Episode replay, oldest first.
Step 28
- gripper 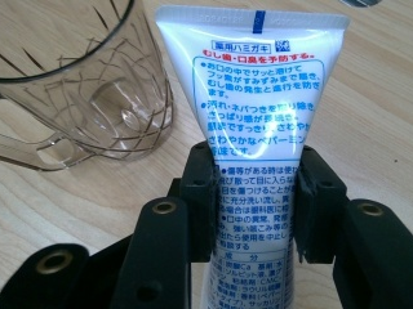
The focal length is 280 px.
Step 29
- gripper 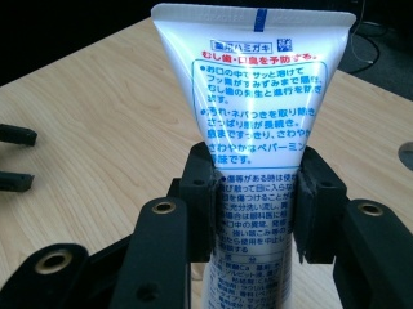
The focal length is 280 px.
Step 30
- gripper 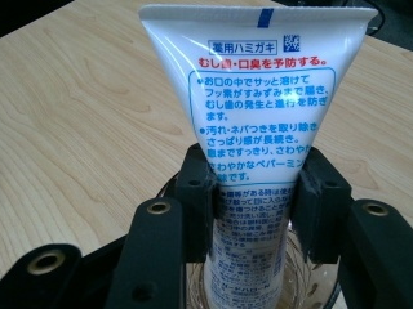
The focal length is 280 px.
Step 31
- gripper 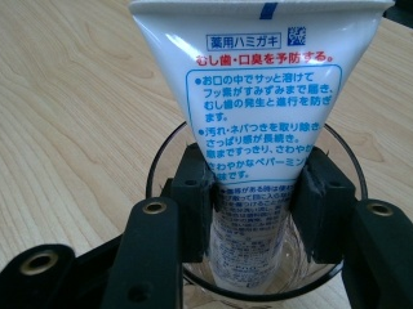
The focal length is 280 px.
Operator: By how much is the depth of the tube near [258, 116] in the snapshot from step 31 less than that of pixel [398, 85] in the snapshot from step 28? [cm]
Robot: 12.0
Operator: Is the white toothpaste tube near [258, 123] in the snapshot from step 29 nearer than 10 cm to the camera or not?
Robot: Yes.
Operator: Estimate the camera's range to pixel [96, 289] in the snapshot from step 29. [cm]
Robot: 6.4
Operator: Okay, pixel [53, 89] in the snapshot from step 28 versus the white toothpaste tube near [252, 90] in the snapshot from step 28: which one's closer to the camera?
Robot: white toothpaste tube near [252, 90] in the snapshot from step 28
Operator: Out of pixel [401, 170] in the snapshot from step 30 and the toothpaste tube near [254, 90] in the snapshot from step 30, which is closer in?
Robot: toothpaste tube near [254, 90] in the snapshot from step 30
